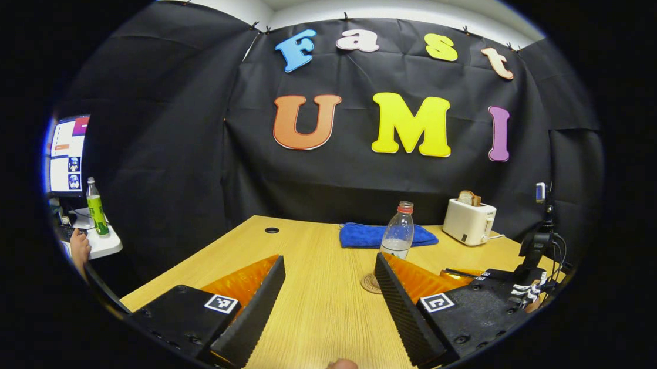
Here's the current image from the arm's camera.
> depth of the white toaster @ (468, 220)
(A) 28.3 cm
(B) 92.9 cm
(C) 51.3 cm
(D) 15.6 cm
C
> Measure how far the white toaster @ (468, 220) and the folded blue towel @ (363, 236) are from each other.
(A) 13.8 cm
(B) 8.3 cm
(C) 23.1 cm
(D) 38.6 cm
D
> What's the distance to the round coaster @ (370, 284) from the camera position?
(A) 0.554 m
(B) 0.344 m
B
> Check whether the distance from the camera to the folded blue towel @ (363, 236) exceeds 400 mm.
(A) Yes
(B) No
A
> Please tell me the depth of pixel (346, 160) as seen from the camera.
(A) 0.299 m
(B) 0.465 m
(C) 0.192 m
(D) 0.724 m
D
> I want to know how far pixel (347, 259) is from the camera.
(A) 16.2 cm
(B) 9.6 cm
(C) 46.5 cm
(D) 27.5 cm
C
